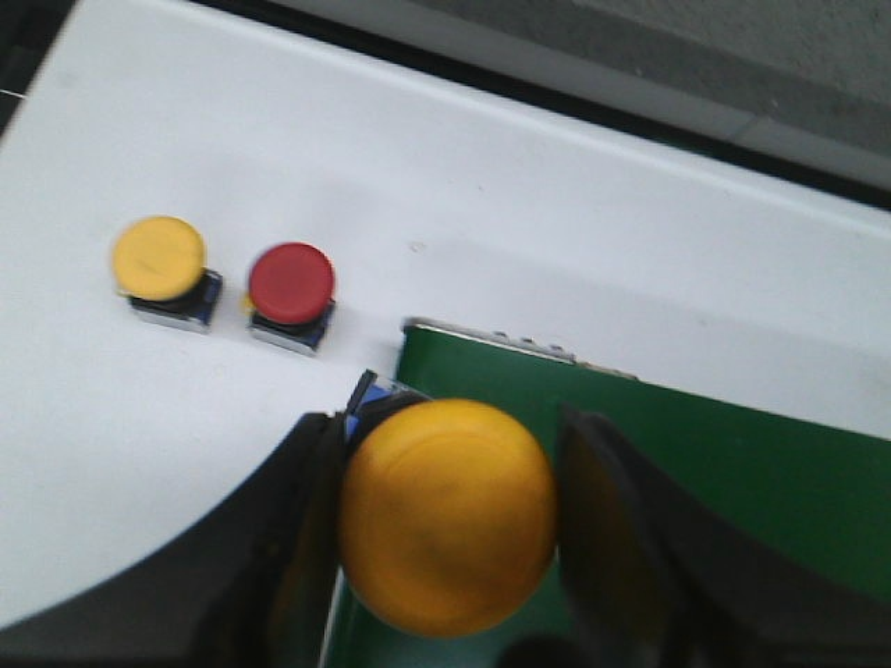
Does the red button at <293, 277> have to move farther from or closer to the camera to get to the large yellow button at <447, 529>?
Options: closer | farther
closer
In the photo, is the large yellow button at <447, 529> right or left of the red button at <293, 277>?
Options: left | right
right
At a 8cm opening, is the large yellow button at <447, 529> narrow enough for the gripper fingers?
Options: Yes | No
Yes
